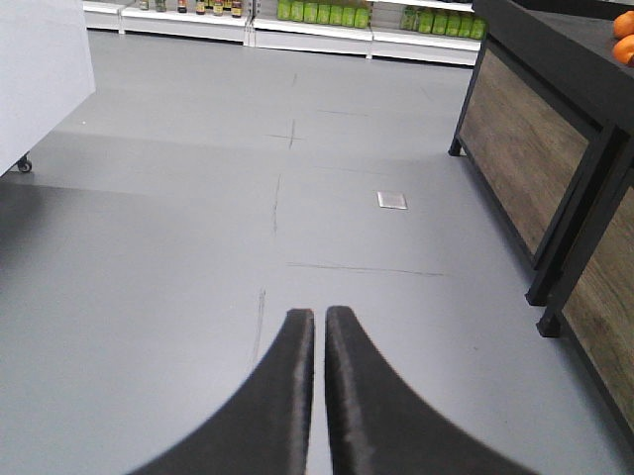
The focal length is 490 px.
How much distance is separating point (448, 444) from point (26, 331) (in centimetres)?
145.8

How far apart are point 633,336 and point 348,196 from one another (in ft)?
3.793

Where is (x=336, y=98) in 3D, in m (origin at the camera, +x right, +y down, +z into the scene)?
(0.126, -0.751, 2.987)

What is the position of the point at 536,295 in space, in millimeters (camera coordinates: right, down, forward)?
(679, 227, 1522)

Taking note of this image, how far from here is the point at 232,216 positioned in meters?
1.816

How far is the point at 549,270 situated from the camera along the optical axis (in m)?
1.463

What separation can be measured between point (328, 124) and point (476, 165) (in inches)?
34.04

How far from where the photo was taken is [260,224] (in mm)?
1791

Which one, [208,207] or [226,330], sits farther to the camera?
[208,207]

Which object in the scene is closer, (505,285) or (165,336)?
(165,336)

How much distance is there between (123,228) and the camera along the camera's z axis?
1.691 meters

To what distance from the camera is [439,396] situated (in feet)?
4.140

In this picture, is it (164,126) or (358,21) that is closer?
(164,126)

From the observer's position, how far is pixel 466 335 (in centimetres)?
146.6

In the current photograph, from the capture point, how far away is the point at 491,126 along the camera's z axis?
1985 mm

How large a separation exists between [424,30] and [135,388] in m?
3.554

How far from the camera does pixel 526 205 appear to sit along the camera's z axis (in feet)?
5.363
